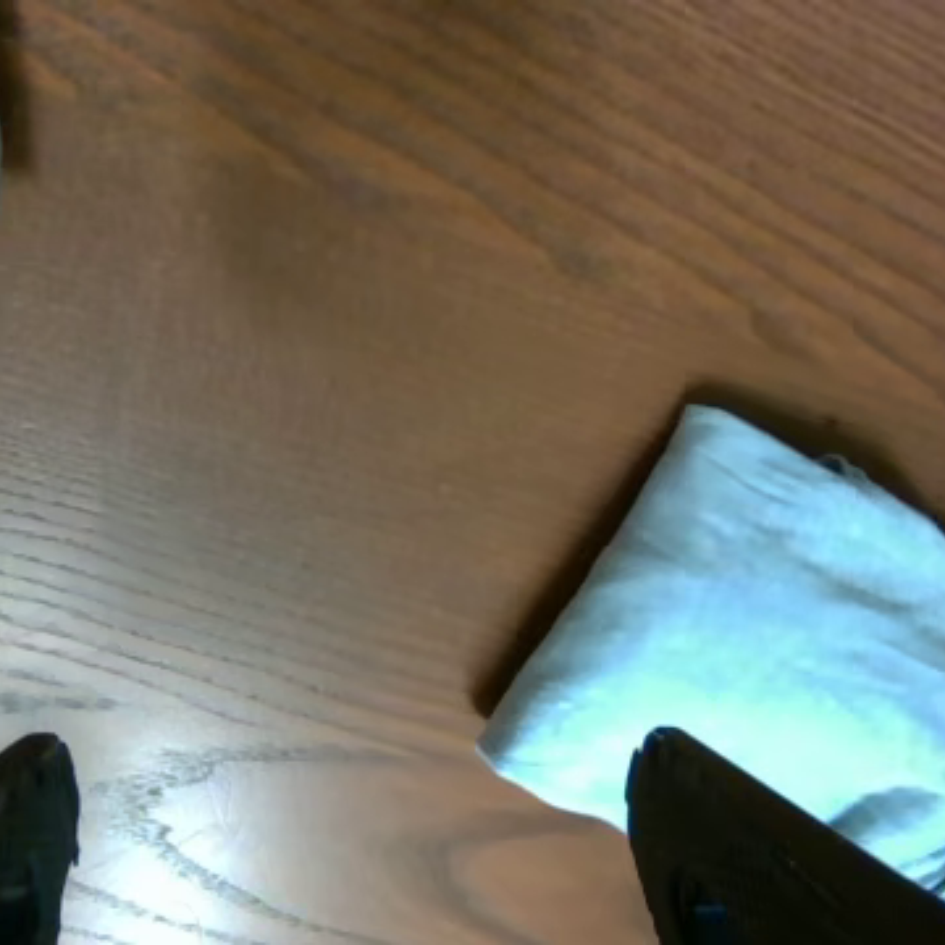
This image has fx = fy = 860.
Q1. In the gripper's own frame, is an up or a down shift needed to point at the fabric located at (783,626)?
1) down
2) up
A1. 1) down

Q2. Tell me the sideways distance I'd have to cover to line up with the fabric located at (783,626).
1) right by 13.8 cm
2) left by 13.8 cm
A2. 1) right by 13.8 cm

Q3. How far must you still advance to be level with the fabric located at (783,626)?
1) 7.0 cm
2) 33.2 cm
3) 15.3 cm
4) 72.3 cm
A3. 3) 15.3 cm

